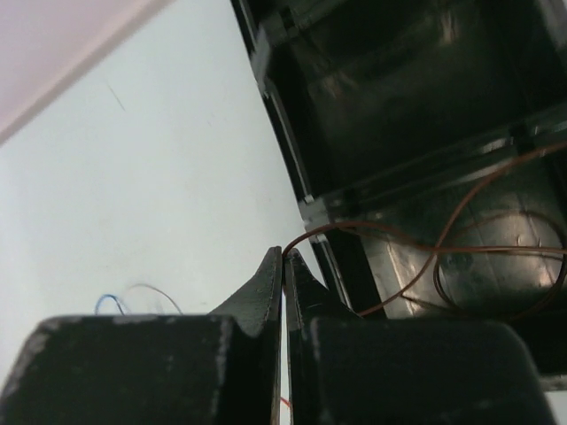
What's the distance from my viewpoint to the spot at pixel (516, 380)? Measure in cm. 3.0 centimeters
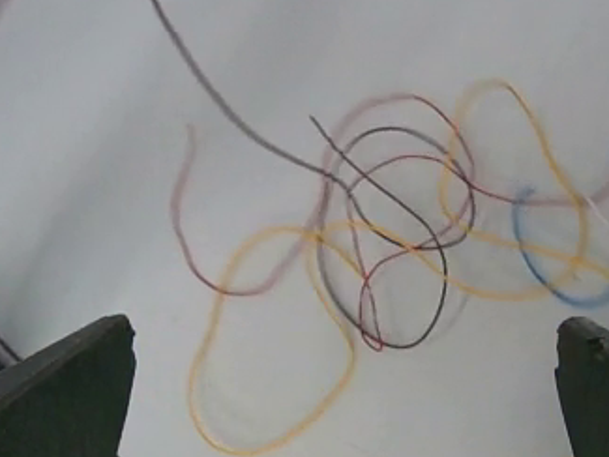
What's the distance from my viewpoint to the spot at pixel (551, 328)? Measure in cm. 38.4 centimeters
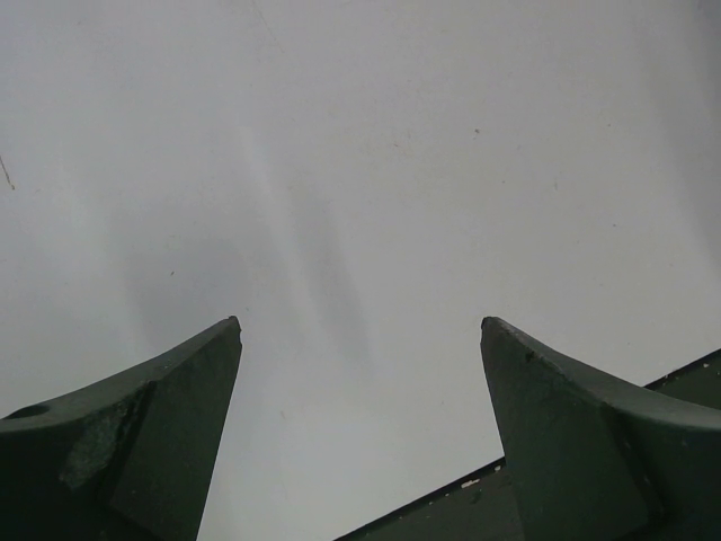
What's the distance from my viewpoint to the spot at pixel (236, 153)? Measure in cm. 31.6 centimeters
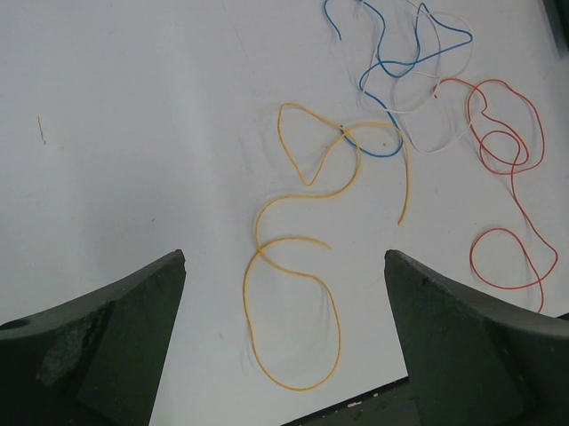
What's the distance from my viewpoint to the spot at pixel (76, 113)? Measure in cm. 31.0 centimeters
